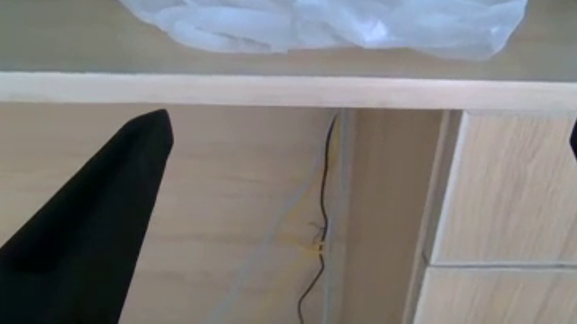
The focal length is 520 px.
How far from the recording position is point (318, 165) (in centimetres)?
83.7

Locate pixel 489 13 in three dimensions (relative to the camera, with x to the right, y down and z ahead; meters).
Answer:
(0.096, -0.071, 0.232)

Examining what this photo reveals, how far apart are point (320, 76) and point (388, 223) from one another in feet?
0.835

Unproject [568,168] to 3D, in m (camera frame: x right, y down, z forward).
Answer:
(0.173, 0.004, 0.300)

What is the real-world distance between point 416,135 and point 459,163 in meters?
0.074

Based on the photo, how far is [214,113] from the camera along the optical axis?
79.8cm

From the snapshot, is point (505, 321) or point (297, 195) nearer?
point (505, 321)

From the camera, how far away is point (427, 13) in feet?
0.751

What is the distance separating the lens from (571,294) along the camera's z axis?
0.360 m

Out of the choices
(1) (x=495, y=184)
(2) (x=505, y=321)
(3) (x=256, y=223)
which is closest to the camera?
(1) (x=495, y=184)

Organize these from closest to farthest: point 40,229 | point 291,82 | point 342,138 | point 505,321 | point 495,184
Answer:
point 40,229, point 291,82, point 495,184, point 505,321, point 342,138

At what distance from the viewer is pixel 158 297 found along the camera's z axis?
1.076 m

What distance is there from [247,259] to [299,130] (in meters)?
0.318

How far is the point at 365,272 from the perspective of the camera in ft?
2.035

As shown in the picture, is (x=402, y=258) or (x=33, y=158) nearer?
(x=402, y=258)

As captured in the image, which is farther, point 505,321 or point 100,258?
point 505,321

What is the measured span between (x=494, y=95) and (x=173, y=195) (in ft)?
2.350

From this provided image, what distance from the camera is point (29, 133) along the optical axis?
2.766 ft

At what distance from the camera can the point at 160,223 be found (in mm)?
958

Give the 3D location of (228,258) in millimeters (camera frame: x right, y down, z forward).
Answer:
(-112, 183, 990)

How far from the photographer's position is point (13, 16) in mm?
321

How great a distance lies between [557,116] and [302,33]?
0.154 metres

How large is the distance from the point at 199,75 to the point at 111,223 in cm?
17.5
